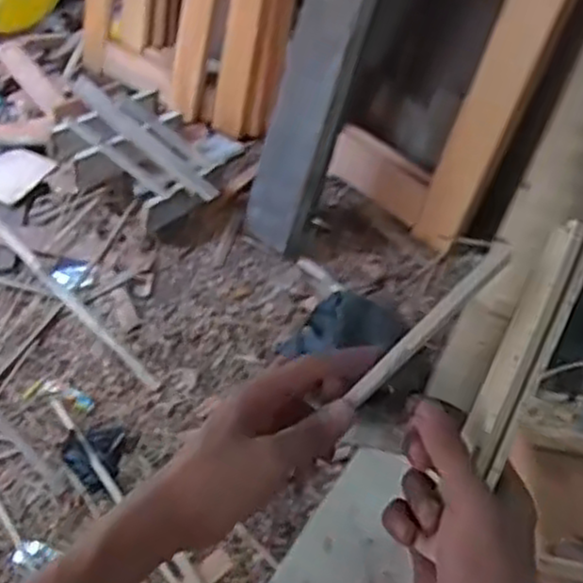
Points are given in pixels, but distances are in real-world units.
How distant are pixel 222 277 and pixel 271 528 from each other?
16.65 inches

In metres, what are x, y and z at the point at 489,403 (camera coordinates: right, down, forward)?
(0.109, 0.059, 0.442)

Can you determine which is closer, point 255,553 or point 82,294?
point 255,553

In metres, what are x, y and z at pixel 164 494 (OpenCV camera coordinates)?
(-0.069, 0.105, 0.399)

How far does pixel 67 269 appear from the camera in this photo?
4.080 feet

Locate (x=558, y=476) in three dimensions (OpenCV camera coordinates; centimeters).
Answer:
(21.6, 14.6, 66.7)

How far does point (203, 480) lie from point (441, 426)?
0.132 metres

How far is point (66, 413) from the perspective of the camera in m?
1.075

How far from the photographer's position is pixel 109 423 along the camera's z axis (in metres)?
1.075

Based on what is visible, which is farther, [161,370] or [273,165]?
[273,165]

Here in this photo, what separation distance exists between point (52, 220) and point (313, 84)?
552 millimetres

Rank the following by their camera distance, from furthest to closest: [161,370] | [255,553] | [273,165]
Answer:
1. [273,165]
2. [161,370]
3. [255,553]

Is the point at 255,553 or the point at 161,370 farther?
the point at 161,370

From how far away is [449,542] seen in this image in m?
0.393

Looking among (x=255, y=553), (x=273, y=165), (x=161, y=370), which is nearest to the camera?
(x=255, y=553)

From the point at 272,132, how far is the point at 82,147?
37.0 centimetres

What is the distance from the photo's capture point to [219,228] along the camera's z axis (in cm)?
134.3

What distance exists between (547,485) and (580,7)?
30.34 inches

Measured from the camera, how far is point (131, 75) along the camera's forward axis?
5.252 feet

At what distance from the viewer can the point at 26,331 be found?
1.161 meters

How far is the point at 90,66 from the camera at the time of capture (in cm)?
163.3

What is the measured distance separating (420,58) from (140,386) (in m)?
0.818

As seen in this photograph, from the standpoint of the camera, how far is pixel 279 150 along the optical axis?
123.7cm
